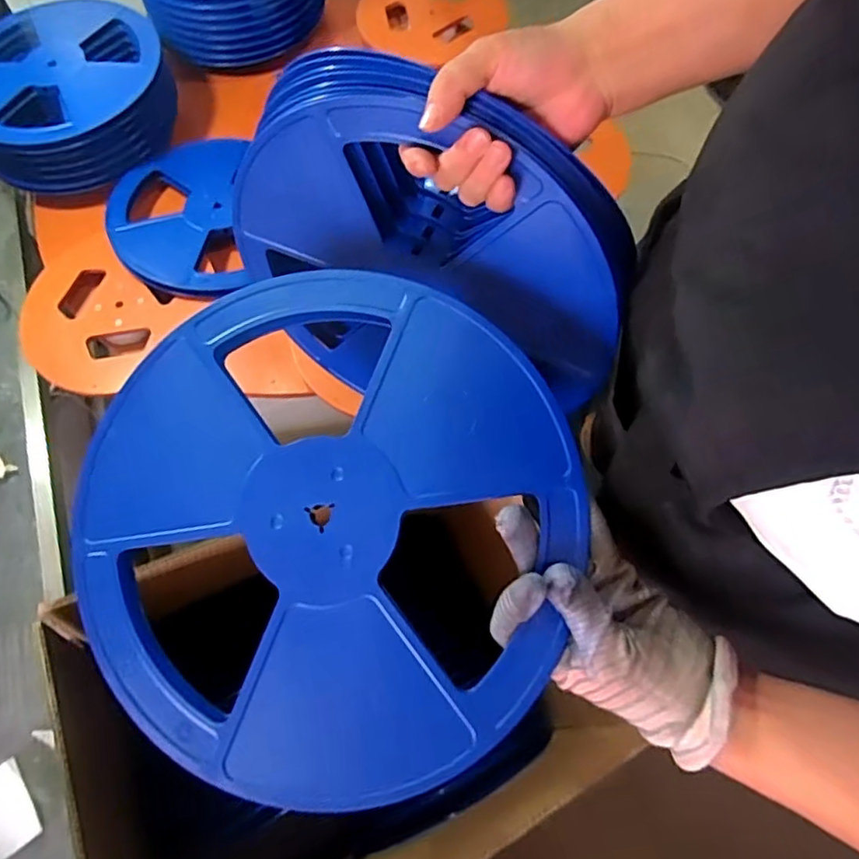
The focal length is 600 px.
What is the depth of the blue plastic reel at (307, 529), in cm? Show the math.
Opposite edges: (327, 270), (327, 812)
True span ≈ 34.0 cm
Apparent span = 812 − 270 = 542 px
Depth = focal length × true span / apparent span = 600 × 34.0 / 542 = 37.6 cm
